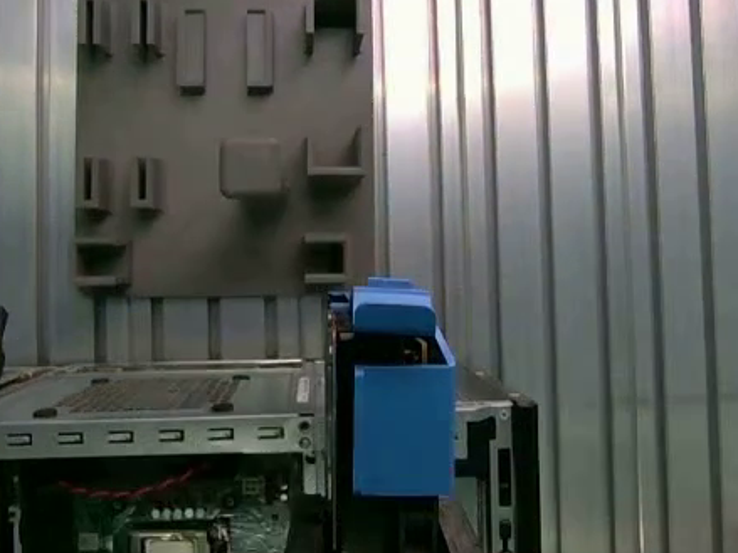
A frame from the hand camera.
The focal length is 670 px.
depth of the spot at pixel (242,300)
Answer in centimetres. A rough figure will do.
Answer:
About 46 cm.
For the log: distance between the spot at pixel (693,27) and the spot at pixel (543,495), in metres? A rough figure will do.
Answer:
About 0.36 m.
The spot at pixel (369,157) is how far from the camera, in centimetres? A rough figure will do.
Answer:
About 46 cm.
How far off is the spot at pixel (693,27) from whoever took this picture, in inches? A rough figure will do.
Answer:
About 19 in.
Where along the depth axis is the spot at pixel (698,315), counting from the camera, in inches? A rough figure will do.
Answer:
About 20 in.
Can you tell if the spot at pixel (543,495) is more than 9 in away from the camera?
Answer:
Yes.
